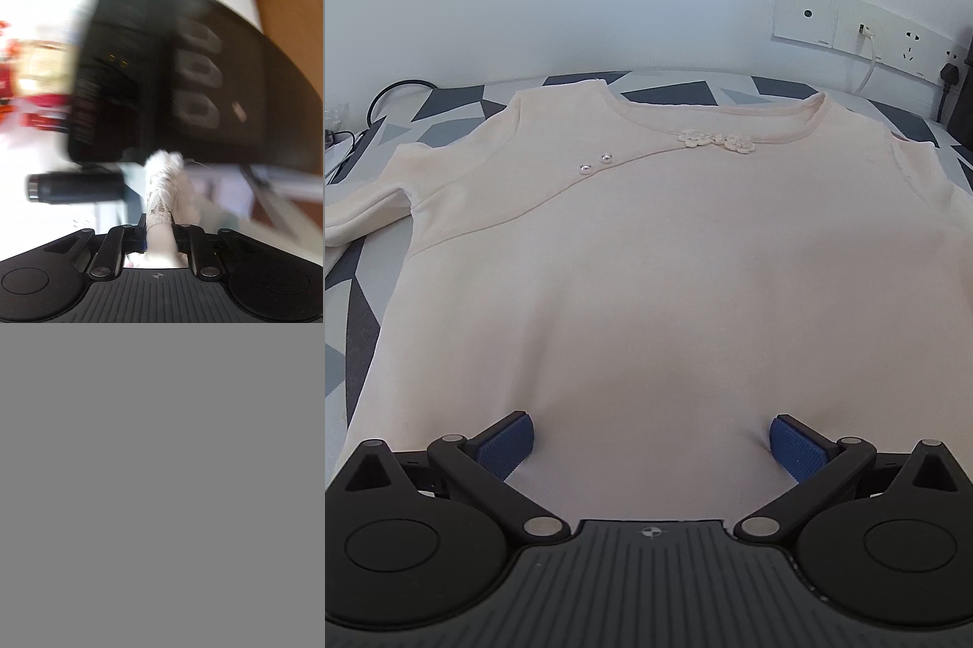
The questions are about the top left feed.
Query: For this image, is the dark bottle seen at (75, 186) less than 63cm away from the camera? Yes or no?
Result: Yes
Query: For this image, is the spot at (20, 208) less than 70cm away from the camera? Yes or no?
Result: Yes
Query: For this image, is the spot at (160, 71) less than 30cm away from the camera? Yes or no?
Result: Yes
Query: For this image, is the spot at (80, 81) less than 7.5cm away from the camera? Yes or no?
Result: No
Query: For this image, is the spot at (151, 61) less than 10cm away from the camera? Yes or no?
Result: No
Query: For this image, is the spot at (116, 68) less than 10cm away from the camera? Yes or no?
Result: No
